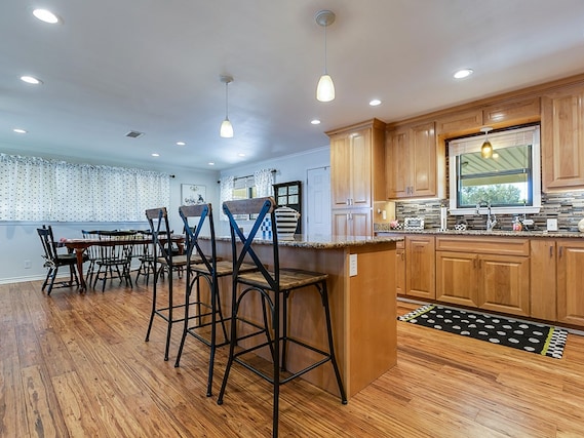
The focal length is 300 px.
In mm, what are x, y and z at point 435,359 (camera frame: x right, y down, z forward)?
(1058, 1034, 2204)

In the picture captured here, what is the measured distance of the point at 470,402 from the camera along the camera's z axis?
168cm

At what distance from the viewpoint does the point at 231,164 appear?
7022 mm

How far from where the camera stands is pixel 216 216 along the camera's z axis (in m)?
8.21

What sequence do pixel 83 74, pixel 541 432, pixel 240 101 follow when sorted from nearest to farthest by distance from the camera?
pixel 541 432, pixel 83 74, pixel 240 101

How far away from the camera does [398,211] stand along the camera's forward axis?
441cm

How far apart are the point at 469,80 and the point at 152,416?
363 cm

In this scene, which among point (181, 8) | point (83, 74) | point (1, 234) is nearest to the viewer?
point (181, 8)

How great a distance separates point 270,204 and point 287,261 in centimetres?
68

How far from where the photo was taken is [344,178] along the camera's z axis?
4.33 metres

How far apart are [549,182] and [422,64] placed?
5.89 ft

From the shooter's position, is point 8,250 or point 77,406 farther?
point 8,250

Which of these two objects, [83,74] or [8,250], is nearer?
[83,74]

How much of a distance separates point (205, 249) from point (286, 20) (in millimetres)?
2111

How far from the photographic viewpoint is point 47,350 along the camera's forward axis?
7.98ft

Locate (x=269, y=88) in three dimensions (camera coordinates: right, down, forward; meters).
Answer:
(-0.22, -1.30, 3.01)

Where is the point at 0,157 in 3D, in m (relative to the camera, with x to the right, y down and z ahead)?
(-4.88, -1.03, 5.11)

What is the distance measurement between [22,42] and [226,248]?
2.14 metres

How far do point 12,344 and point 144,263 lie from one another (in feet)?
9.19

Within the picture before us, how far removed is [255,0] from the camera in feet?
5.97

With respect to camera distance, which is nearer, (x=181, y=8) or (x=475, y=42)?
(x=181, y=8)

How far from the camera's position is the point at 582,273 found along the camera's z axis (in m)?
2.61

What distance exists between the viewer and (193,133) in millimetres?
4566
